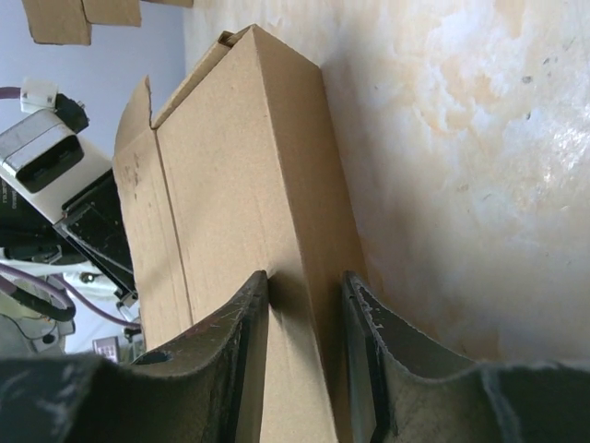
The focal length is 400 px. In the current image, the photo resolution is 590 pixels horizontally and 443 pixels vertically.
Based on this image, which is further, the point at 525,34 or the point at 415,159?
the point at 415,159

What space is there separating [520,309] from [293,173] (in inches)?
3.33

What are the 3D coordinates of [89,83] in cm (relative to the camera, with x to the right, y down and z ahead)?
(-36.0, -24.3, 72.1)

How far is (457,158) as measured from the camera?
11.3 cm

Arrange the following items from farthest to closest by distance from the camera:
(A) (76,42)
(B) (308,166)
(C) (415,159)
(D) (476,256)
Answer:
(A) (76,42) > (B) (308,166) > (C) (415,159) > (D) (476,256)

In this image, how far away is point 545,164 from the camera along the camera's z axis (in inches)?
3.42

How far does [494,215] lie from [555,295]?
0.98 inches

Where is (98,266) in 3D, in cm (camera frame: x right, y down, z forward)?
(-14.1, 3.2, 29.4)

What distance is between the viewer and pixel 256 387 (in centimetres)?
10.3

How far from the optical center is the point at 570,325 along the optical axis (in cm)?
8.6

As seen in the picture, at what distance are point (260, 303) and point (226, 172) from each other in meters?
0.072

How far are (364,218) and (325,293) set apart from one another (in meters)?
0.045

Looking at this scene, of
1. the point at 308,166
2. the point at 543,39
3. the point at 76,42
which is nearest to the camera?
the point at 543,39

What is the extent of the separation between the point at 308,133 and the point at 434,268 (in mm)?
74

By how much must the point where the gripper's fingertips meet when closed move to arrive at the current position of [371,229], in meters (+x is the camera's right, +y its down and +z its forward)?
(0.027, -0.018, 0.016)

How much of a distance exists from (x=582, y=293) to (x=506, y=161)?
0.035 m

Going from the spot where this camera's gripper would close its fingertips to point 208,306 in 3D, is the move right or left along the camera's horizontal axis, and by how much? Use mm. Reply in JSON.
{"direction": "left", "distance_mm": 44}

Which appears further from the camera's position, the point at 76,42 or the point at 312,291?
the point at 76,42

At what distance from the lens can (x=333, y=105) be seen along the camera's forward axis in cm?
18.4

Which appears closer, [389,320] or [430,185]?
[389,320]

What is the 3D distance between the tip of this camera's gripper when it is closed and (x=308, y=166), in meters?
0.043

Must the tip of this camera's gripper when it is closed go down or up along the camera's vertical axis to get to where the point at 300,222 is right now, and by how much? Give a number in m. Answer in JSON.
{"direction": "up", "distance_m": 0.021}

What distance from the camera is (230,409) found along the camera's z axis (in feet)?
0.235

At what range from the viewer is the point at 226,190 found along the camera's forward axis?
16.6 centimetres

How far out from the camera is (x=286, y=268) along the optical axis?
0.140 m

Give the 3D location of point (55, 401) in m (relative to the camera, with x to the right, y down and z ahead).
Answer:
(-0.019, 0.014, 0.032)

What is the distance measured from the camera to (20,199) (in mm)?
316
